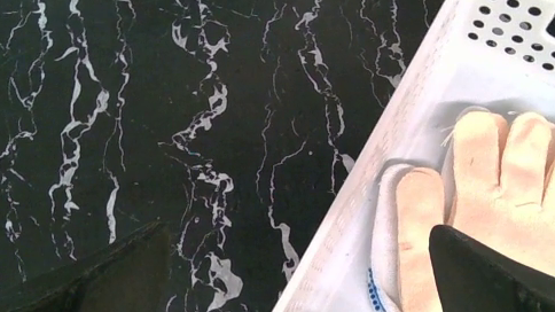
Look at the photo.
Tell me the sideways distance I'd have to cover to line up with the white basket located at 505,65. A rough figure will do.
160 mm right.

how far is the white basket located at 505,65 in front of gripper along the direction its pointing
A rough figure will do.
214 mm.

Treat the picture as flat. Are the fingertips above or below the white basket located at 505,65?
Below.

